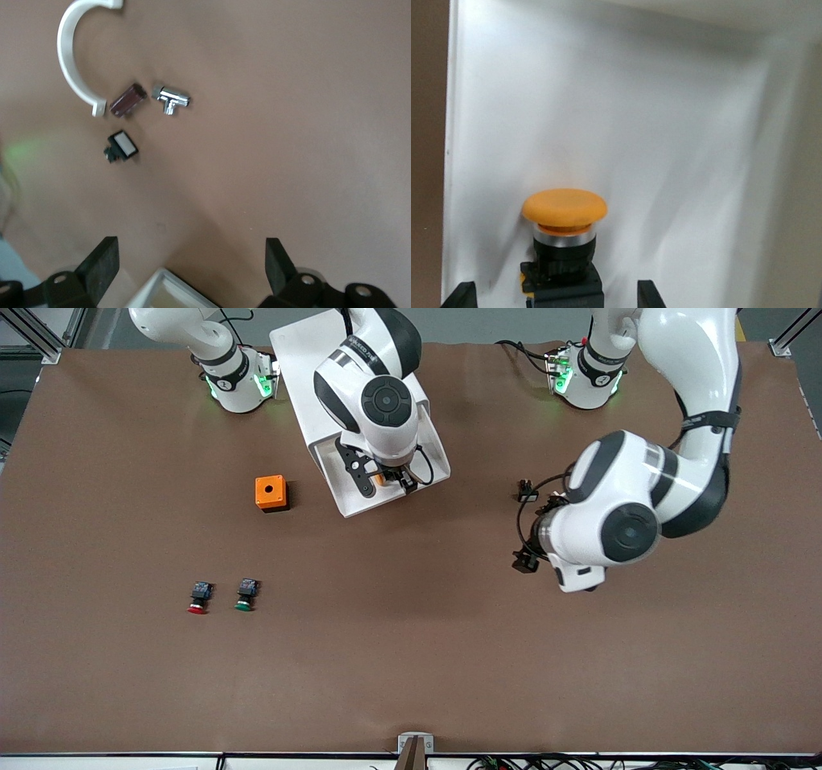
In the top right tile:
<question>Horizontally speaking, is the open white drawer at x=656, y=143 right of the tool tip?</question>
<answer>yes</answer>
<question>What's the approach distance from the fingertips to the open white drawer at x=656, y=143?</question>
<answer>1.9 cm</answer>
